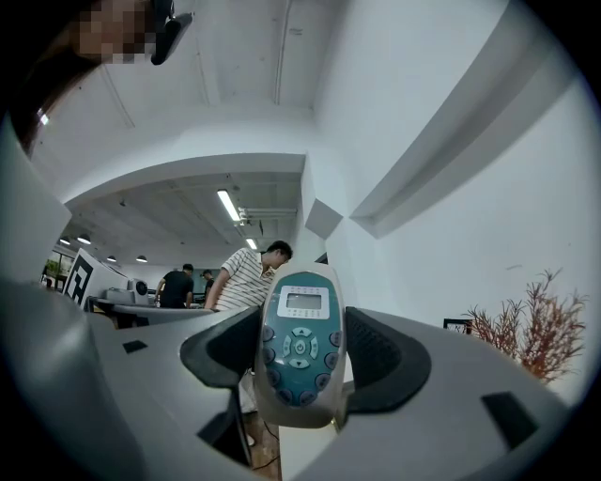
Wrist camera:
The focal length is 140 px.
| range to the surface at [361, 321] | 6.9 cm |
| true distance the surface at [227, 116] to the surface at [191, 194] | 220.9 cm |
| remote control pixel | [299, 343] |
